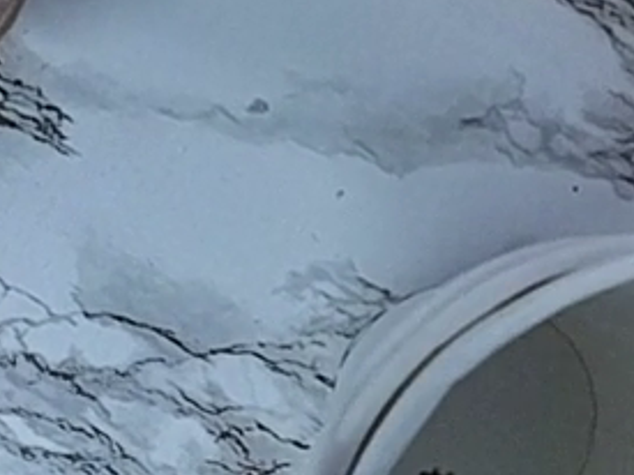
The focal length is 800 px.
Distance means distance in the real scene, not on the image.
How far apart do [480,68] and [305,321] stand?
90 mm

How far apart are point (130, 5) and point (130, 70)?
2.0 centimetres

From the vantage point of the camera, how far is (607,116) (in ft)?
0.755

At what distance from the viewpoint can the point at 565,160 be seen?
229 mm

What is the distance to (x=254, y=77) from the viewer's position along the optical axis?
0.224 metres

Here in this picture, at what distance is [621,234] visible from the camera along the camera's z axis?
23.0cm

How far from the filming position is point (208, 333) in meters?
0.222

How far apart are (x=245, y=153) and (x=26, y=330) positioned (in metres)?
0.082

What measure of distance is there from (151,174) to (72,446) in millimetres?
82

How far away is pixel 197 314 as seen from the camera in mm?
222

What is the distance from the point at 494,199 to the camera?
22.8cm

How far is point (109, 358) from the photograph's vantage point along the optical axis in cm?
22.0

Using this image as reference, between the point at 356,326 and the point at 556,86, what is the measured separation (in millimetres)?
93

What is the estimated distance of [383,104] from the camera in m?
0.226

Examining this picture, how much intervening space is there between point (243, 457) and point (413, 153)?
100 millimetres

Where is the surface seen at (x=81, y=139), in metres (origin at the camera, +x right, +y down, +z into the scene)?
(-0.067, -0.027, 0.220)

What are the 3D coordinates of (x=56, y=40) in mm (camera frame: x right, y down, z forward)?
(-77, -56, 220)

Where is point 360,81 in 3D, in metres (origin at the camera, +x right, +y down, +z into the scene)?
(0.013, -0.045, 0.225)
